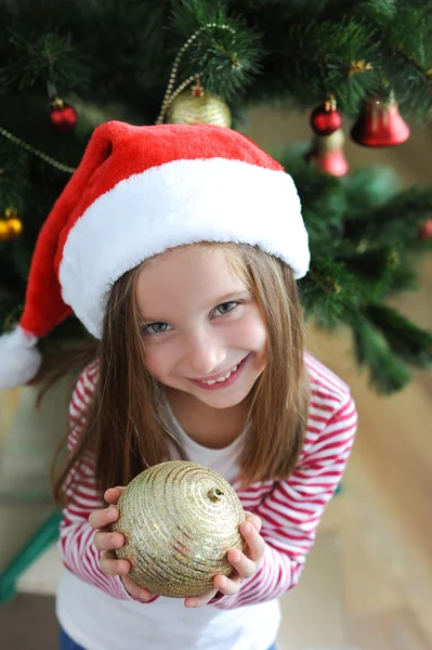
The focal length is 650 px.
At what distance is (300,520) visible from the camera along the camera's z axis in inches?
32.1

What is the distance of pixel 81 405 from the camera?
0.84 metres

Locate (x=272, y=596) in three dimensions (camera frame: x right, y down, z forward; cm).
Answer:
(7, 33, 80)

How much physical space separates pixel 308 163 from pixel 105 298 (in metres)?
0.43

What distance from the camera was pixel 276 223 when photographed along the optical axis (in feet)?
2.12

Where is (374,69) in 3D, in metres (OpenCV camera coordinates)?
(0.18, -0.28, 0.72)

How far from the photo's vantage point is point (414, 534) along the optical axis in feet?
4.36

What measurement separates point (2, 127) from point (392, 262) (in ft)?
1.83

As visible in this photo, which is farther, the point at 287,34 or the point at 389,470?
the point at 389,470

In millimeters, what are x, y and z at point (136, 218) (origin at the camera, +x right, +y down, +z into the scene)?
(-74, -100, 611)

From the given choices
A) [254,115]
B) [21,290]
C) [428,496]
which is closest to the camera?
[21,290]

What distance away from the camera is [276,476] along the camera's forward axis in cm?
81

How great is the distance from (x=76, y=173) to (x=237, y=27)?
0.78 feet

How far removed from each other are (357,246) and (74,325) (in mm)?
465

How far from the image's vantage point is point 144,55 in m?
0.82

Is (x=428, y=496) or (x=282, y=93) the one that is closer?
(x=282, y=93)

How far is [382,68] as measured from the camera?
719mm

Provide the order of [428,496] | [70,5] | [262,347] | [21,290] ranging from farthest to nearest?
1. [428,496]
2. [21,290]
3. [70,5]
4. [262,347]

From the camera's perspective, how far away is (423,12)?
700 mm

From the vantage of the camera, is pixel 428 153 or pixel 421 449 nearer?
pixel 421 449

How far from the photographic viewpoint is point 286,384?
0.74 m

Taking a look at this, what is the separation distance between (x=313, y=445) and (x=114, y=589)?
0.29 meters

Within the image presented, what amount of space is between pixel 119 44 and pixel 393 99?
0.36 meters
